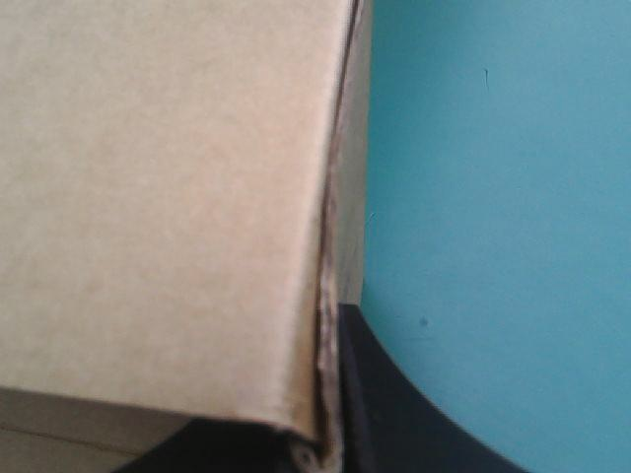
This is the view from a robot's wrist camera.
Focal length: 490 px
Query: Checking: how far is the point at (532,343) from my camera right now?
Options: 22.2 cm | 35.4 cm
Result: 22.2 cm
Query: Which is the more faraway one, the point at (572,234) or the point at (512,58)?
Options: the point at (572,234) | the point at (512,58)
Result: the point at (512,58)
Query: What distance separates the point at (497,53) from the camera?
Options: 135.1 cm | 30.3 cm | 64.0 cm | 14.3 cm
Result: 30.3 cm
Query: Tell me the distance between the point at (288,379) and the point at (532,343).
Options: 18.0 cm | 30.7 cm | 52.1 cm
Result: 18.0 cm
